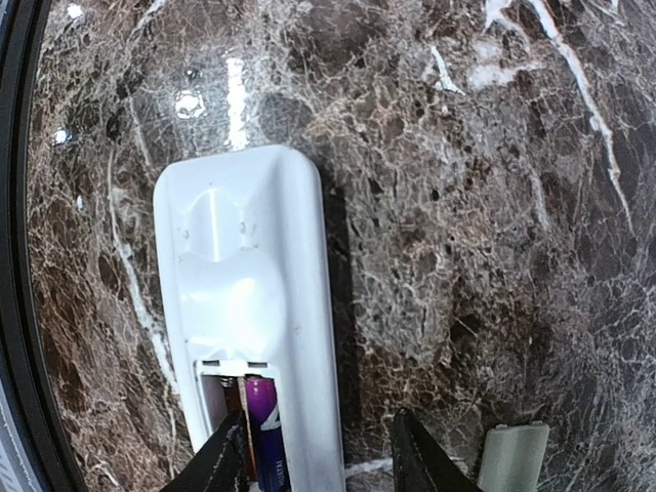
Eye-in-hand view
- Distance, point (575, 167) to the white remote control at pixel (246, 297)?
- 10.4 cm
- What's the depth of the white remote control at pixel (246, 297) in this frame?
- 8.4 cm
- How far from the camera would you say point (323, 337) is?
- 8.7 cm
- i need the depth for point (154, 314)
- 11.4 cm
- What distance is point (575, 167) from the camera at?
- 8.7 cm
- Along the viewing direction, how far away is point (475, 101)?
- 9.2 cm
